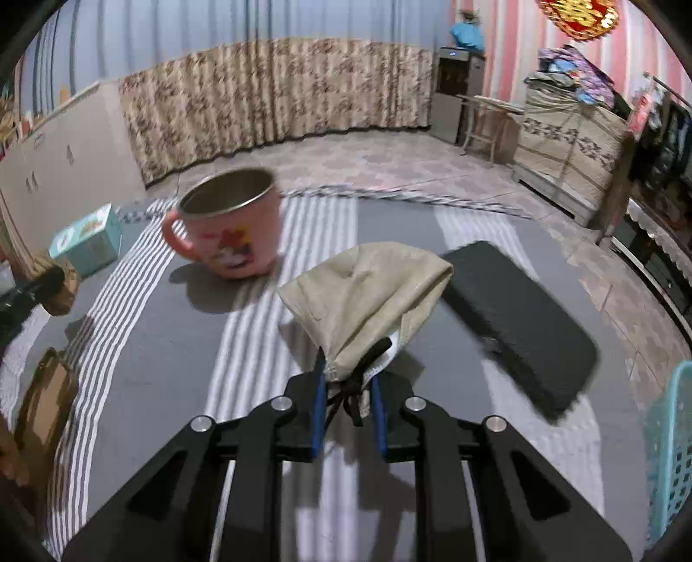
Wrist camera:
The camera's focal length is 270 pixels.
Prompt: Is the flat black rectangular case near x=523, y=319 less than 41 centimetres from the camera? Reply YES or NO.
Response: YES.

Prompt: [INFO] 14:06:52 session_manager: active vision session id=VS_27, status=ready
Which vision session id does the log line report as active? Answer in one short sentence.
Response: The active vision session id is VS_27.

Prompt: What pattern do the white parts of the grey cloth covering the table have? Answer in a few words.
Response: Parallel stripes

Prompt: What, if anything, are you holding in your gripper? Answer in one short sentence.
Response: I'm holding a piece of beige fabric with a dark tie around it.

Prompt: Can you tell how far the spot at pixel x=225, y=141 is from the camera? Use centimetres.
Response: 176.5 centimetres, roughly.

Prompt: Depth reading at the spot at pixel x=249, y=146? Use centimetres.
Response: Roughly 190.5 centimetres from the viewpoint.

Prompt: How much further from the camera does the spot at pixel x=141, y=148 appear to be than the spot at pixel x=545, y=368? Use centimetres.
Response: 120.7 centimetres more distance.

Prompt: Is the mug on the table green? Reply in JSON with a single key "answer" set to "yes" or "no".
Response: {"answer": "no"}

